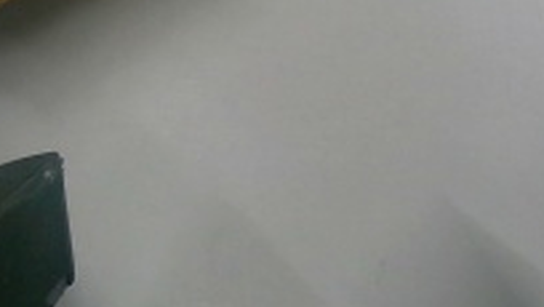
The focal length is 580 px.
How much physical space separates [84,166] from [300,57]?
0.06 metres

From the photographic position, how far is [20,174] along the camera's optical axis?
82 millimetres

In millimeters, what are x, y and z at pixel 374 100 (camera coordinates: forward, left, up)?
(136, -24, 13)

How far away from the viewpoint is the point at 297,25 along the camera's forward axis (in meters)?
0.14

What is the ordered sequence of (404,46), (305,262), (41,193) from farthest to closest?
(404,46) → (305,262) → (41,193)

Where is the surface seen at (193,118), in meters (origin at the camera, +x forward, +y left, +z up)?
(0.134, 0.018, 0.008)

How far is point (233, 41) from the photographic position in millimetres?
142

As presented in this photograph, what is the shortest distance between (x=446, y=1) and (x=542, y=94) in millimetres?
34

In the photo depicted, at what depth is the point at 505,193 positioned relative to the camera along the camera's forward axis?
12.8 centimetres

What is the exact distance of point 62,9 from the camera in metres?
0.14

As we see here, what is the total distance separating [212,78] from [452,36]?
61mm

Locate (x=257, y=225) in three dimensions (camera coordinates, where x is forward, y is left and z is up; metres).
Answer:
(0.124, 0.003, -0.015)

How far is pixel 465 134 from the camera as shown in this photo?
133mm

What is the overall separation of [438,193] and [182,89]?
2.50 inches

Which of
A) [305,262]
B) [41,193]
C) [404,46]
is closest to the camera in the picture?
[41,193]

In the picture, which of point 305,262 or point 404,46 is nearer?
point 305,262

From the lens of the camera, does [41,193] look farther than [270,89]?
No

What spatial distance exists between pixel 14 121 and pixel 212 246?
0.178ft

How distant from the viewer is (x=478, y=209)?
0.13 meters

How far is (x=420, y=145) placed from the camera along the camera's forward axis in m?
0.13

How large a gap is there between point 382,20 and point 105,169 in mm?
77

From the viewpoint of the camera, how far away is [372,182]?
0.421 ft
